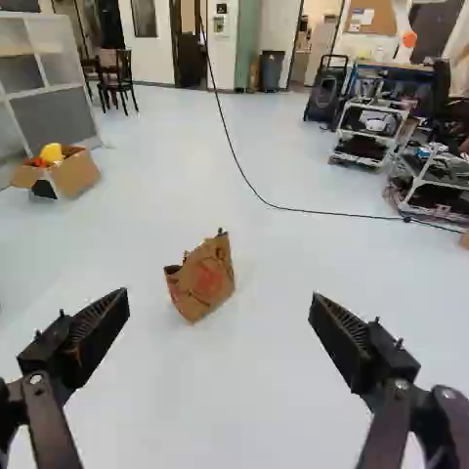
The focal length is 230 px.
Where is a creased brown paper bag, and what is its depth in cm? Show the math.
Location: (202, 281)
Opposite edges: (171, 300), (231, 259)
Size in pixels = √((231 − 171)² + (300 − 259)²) = 73 px
Actual size ≈ 35.1 cm
Distance from the camera = focal length × actual size ÷ size in pixels = 230 × 35.1 ÷ 73 = 110.6 cm
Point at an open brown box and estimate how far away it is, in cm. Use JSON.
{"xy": [75, 175], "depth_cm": 189.8}
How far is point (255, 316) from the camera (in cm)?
114.0
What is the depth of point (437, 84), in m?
2.40
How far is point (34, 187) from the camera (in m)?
1.83
